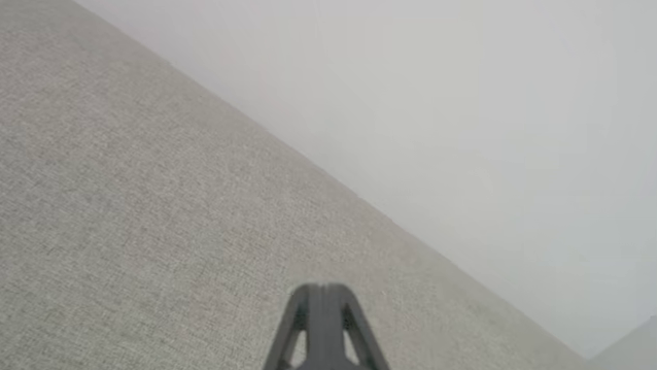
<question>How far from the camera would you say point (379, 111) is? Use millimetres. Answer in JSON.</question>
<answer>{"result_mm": 663}</answer>
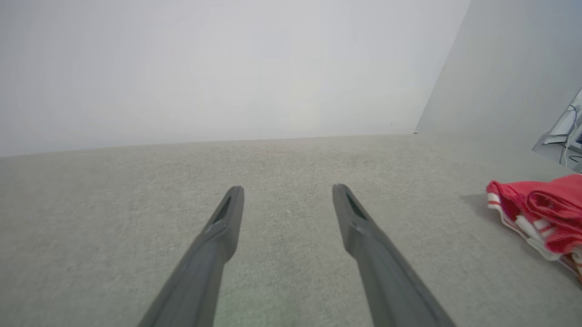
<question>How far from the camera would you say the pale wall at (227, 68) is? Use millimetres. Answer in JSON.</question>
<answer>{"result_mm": 446}</answer>
